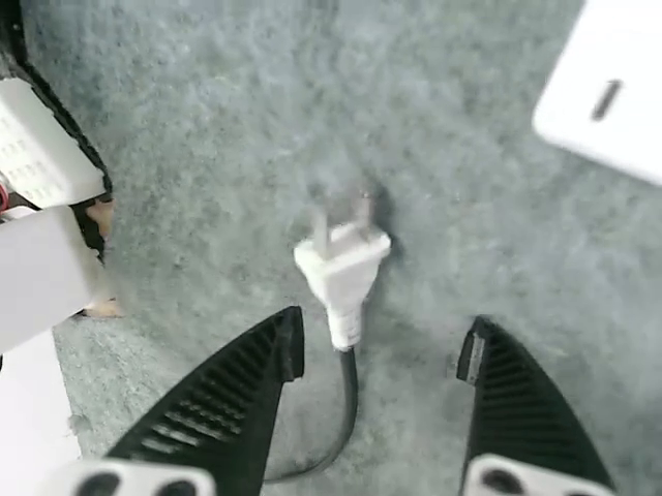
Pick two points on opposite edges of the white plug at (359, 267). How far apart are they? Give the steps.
True span ≈ 2.3 cm
Edges: (311, 289), (386, 256)
Span in pixels = √((386 - 311)² + (289 - 256)²) = 82 px
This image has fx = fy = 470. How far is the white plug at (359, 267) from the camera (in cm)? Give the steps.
Depth = focal length · true span / span in pixels = 470 · 2.3 / 82 = 13.2 cm
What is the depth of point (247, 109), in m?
0.136
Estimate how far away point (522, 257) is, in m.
0.112
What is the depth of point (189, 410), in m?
0.089
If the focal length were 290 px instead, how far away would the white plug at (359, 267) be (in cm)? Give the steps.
Depth = focal length · true span / span in pixels = 290 · 2.3 / 82 = 8.1 cm
